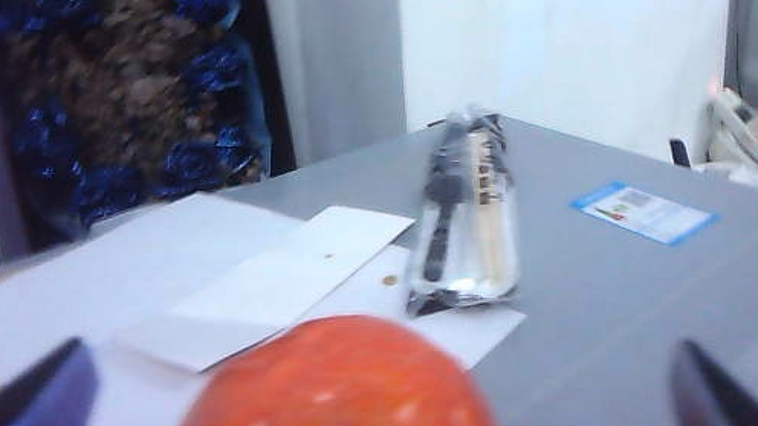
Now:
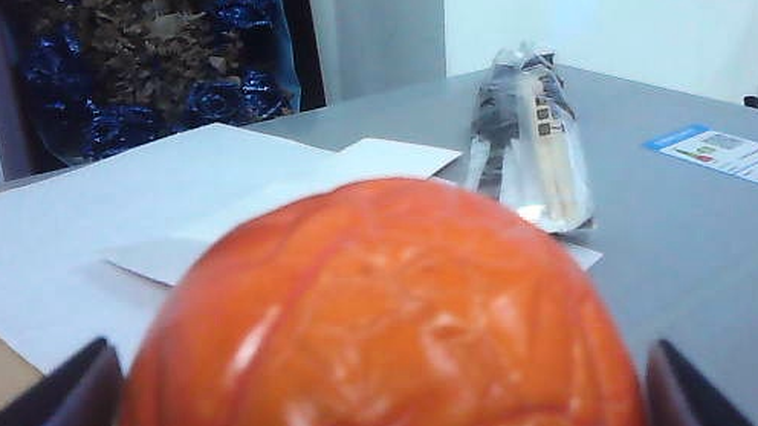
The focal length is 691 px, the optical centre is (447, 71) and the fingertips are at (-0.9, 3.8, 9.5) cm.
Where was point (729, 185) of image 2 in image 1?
[634, 244]
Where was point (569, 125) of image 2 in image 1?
[506, 192]
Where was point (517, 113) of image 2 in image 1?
[462, 182]
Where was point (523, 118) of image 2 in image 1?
[467, 187]
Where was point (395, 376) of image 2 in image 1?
out of view
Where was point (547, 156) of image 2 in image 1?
[486, 225]
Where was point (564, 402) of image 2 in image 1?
out of view
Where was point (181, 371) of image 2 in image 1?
out of view
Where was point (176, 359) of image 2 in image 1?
out of view
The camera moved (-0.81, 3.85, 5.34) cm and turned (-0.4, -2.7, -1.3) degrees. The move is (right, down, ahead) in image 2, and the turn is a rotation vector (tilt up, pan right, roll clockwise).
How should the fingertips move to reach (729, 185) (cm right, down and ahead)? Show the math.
Same point in image 1: (634, 244)
Lens distortion: small
With the camera's turn undone = (634, 244) rotated by (0.4, 2.7, 1.3) degrees = (665, 246)
Parallax in x = 665 - 729 = -64 px
Pixels from centre = 665 - 447 = 218 px
Depth = (focal length * move right - pixels from centre * move ahead) / parallax = (691 * (-0.81) - 218 * 5.34) / (-64) = (-559.71 - 1164.12) / (-64) = -1723.83 / (-64) = 26.9 cm
Right of the camera = (x - centre x) * depth / focal length = (729 - 447) * 26.9 / 691 = 11.0 cm
Down from the camera = (y - centre y) * depth / focal length = (185 - 71) * 26.9 / 691 = 4.4 cm
From the fingertips = (right, down, depth) - fingertips = (11.0, 4.4, 26.9) - (-0.9, 3.8, 9.5) = (11.9, 0.6, 17.4) cm
Is that point where the fingertips would close? no
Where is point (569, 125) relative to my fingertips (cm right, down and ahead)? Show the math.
Same point in image 1: (506, 192)
Lens distortion: small
With the camera's turn undone = (506, 192) rotated by (0.4, 2.7, 1.3) degrees = (536, 189)
Parallax in y = 189 - 125 = 64 px
Pixels from centre = 189 - 71 = 118 px
Depth = (focal length * move down - pixels from centre * move ahead) / parallax = (691 * 3.85 - 118 * 5.34) / 64 = (2660.35 - 630.12) / 64 = 2030.23 / 64 = 31.7 cm
Right of the camera = (x - centre x) * depth / focal length = (569 - 447) * 31.7 / 691 = 5.6 cm
Down from the camera = (y - centre y) * depth / focal length = (125 - 71) * 31.7 / 691 = 2.5 cm
From the fingertips = (right, down, depth) - fingertips = (5.6, 2.5, 31.7) - (-0.9, 3.8, 9.5) = (6.5, -1.3, 22.2) cm
Is that point where the fingertips would close? no
